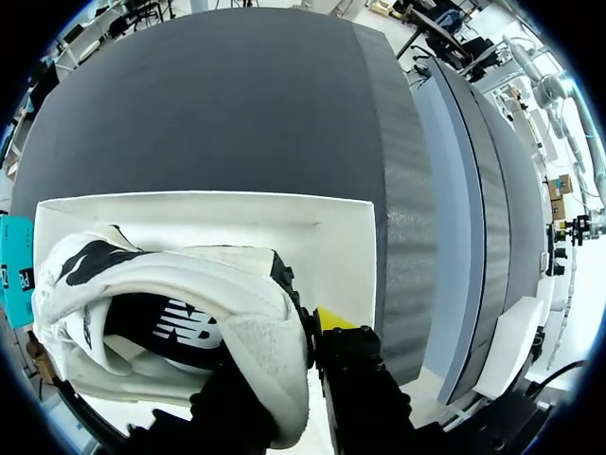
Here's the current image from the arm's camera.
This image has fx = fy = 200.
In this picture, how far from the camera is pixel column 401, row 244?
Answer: 0.295 metres.
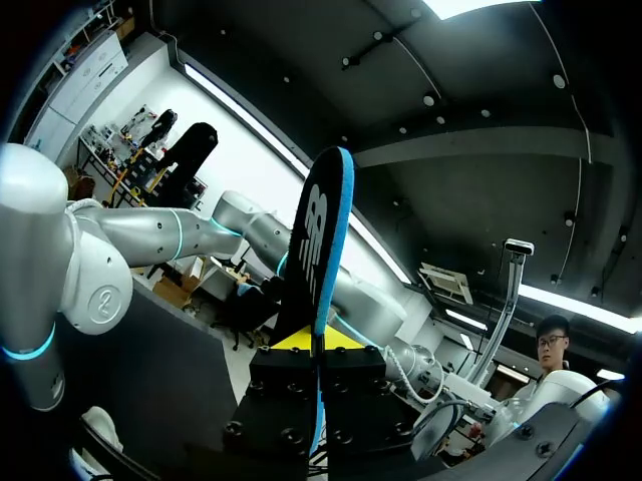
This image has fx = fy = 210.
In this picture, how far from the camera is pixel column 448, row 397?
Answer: 0.396 metres.
